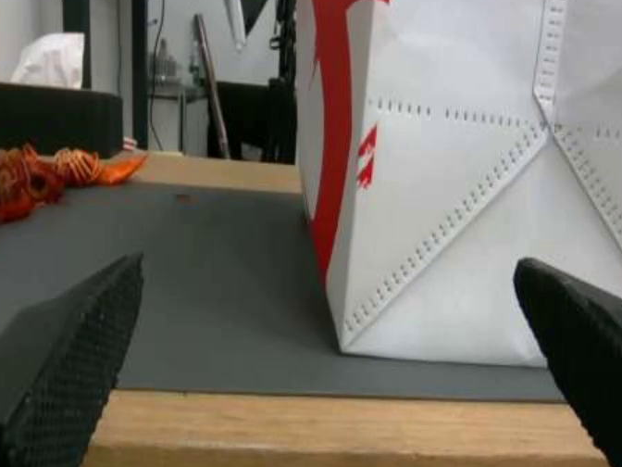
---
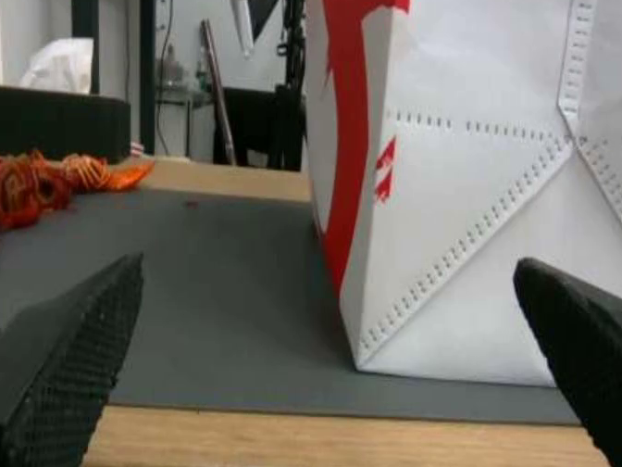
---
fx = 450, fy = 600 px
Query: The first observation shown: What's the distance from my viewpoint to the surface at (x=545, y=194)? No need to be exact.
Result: 231 mm.
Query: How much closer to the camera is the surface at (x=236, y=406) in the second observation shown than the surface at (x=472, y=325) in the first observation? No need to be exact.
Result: 48 mm.
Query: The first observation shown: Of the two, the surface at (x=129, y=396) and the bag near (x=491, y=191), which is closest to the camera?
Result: The surface at (x=129, y=396).
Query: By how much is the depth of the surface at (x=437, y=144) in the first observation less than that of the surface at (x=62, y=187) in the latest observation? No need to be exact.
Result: 218 mm.
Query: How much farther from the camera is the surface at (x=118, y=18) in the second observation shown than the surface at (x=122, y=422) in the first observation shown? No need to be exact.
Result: 989 mm.
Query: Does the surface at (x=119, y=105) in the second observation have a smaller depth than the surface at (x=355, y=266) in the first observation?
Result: No.
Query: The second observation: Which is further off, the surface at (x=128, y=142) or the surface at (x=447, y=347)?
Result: The surface at (x=128, y=142).
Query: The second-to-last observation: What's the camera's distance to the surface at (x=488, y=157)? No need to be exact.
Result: 224 mm.
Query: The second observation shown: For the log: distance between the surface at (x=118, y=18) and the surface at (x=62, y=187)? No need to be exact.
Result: 855 mm.
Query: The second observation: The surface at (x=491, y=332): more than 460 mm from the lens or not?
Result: No.
